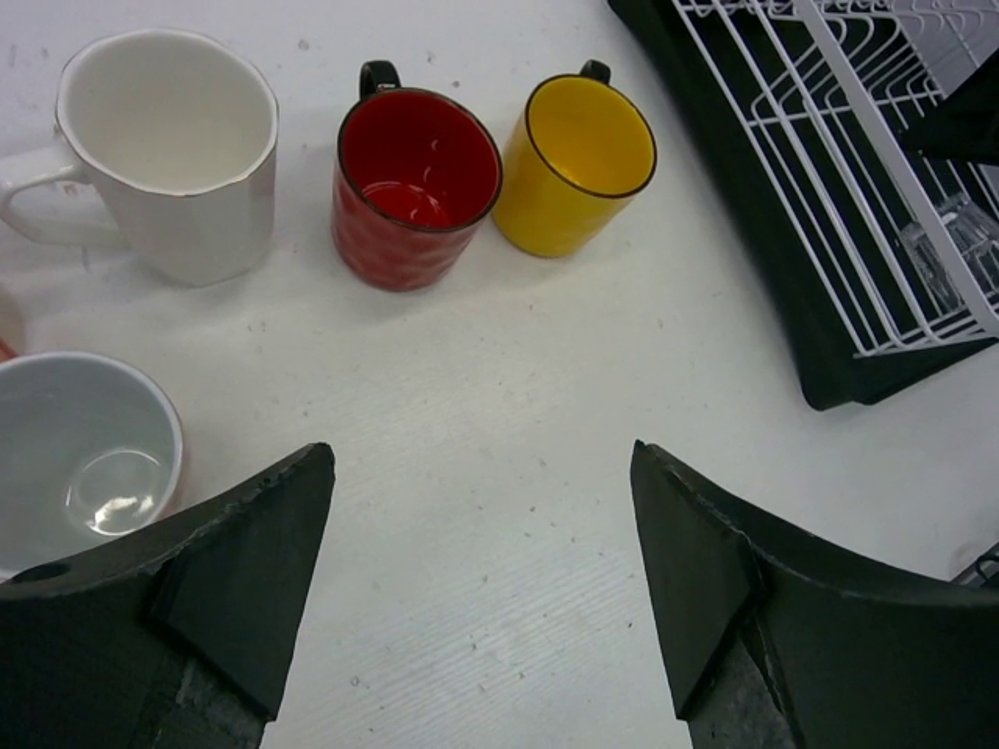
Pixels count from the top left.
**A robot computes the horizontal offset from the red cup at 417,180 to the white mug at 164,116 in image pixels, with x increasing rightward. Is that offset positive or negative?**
negative

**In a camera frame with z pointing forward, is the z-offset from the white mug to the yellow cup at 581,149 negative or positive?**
positive

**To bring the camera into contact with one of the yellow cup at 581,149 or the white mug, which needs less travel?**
the white mug

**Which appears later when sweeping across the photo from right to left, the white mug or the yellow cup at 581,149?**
the white mug

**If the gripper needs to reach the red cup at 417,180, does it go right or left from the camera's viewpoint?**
left

